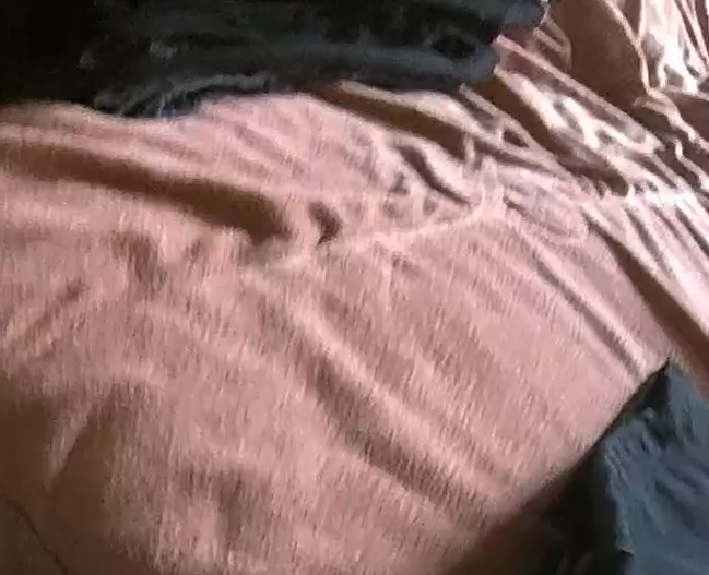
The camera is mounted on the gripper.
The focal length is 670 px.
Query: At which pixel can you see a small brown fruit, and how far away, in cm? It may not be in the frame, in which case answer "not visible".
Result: not visible
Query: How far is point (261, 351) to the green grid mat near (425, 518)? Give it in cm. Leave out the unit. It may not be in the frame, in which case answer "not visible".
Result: not visible
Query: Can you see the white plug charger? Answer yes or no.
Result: No.
